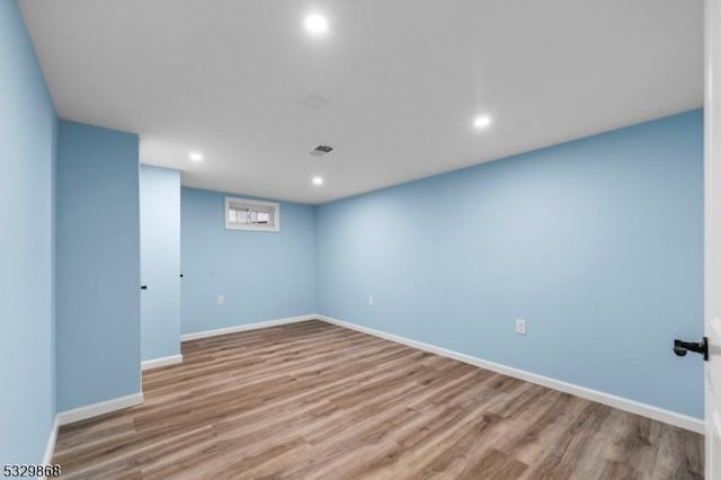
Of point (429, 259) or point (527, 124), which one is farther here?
point (429, 259)

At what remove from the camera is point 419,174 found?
3.96 meters

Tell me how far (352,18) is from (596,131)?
7.88ft

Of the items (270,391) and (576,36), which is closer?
(576,36)

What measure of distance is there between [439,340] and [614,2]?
3442mm

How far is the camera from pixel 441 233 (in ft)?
12.7

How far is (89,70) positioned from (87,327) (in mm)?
1868

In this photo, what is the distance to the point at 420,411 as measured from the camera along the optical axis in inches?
95.5

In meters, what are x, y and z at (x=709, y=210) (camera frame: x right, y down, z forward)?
(0.95, -0.08, 0.83)

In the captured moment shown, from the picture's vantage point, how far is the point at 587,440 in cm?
205

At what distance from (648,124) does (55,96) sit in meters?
4.33

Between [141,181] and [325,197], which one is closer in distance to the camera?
[141,181]

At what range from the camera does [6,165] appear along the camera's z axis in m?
1.12

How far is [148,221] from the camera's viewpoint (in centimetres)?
336

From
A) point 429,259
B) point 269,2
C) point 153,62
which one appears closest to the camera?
point 269,2

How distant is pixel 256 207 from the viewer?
544 cm

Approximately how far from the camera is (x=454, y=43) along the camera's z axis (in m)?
1.52

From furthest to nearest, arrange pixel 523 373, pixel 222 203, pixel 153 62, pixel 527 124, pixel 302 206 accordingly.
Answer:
pixel 302 206
pixel 222 203
pixel 523 373
pixel 527 124
pixel 153 62

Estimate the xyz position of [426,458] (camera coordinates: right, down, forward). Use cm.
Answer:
(41, 135, 188)

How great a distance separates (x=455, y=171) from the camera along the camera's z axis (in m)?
3.77

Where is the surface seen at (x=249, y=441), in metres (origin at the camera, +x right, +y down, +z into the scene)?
(-0.75, 1.37, 2.05)

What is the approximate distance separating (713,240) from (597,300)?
2.21 m

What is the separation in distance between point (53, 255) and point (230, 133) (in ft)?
5.10
